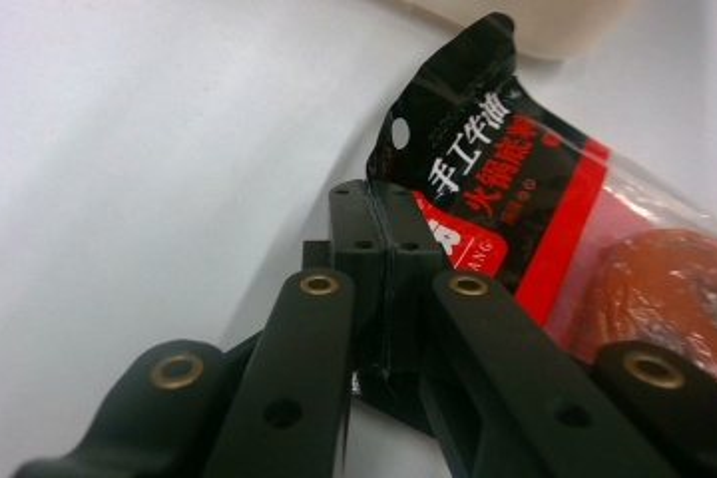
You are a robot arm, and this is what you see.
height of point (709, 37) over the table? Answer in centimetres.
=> 0
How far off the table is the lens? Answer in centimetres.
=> 11
